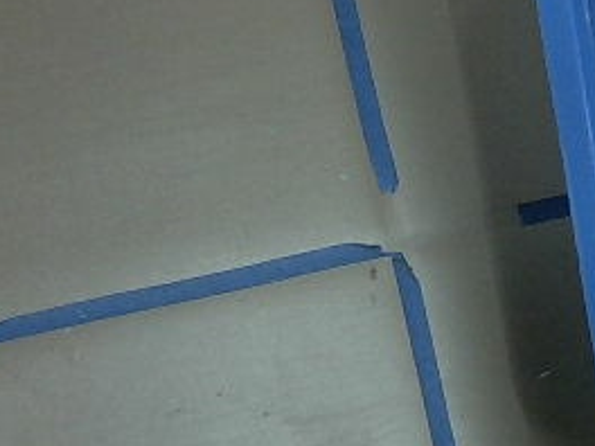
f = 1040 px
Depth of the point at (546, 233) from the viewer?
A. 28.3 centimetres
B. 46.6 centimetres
B
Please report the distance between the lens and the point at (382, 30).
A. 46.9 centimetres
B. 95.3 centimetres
A
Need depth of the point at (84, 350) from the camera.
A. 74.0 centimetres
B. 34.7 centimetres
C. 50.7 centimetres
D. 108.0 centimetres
C
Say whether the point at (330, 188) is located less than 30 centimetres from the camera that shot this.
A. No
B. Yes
A
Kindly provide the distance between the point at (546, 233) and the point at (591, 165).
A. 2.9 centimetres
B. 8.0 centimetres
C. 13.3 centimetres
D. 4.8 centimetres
D
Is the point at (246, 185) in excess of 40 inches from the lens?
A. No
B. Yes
A
